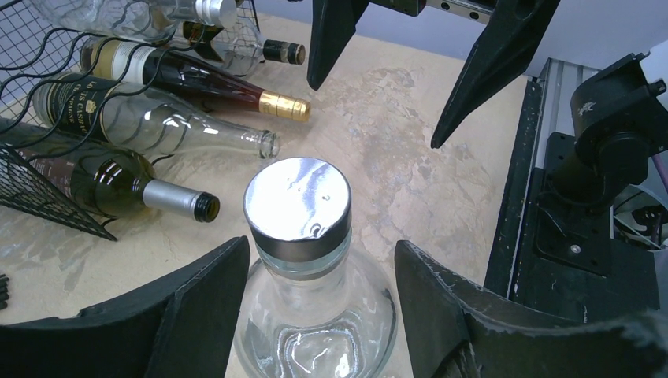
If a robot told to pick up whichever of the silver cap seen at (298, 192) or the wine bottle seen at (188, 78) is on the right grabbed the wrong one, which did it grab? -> The wine bottle.
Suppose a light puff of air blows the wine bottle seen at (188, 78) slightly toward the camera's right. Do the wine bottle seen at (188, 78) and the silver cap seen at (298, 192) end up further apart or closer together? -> Closer together.
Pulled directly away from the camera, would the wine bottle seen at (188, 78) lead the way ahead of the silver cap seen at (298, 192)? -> Yes.
